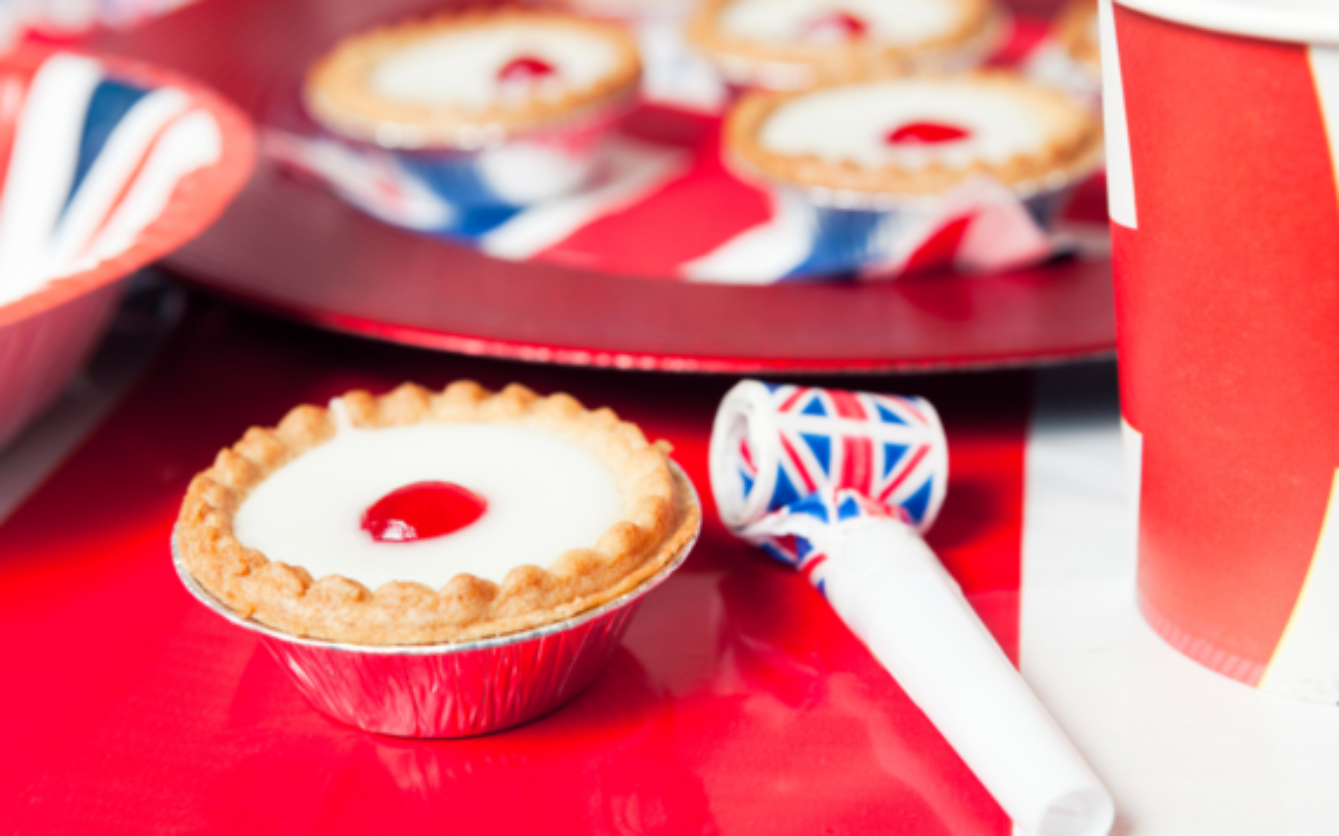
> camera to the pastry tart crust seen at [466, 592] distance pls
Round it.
27 cm
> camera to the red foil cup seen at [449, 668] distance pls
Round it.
27 cm
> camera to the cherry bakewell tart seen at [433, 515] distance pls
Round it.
29 cm
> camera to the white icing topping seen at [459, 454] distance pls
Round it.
31 cm
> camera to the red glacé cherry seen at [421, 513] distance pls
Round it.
29 cm
